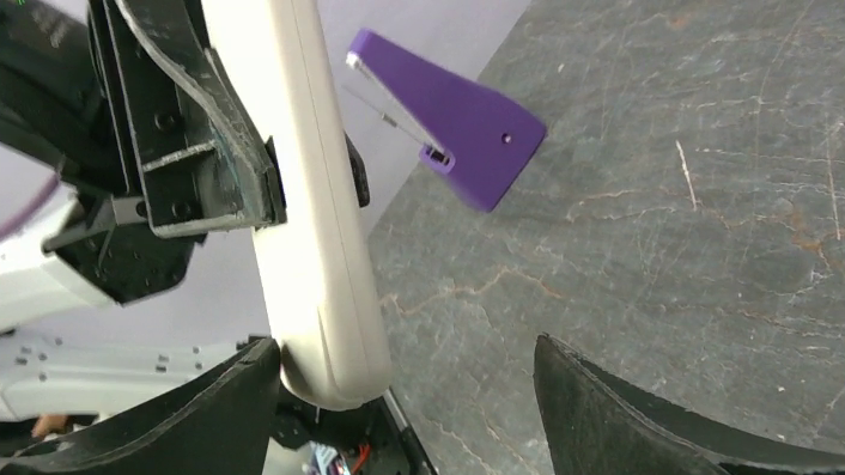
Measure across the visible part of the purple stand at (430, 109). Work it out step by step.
Actual span ≈ 20.1 cm
Edges: (349, 50), (519, 173)
Apparent span = √((519 - 349)² + (173 - 50)²) = 210 px
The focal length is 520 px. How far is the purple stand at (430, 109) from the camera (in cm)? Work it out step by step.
Depth = focal length × actual span / apparent span = 520 × 20.1 / 210 = 49.8 cm
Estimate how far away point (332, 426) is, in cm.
48.8
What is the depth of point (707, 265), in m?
0.34
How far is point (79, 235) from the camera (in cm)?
30.1
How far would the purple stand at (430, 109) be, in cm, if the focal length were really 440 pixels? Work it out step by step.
Depth = focal length × actual span / apparent span = 440 × 20.1 / 210 = 42.1 cm
